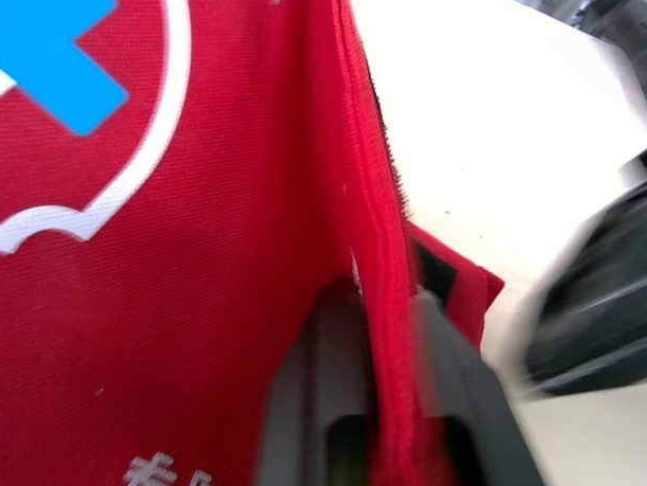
sensor-to-spot at pixel <63, 250> distance ... 0.092 meters
distance camera to the spot at pixel <645, 249> ... 0.083 meters
camera range to the spot at pixel <193, 328> ... 0.094 meters
deeper object, the spot at pixel <241, 120> vs the spot at pixel <153, 459> ... The spot at pixel <241, 120>
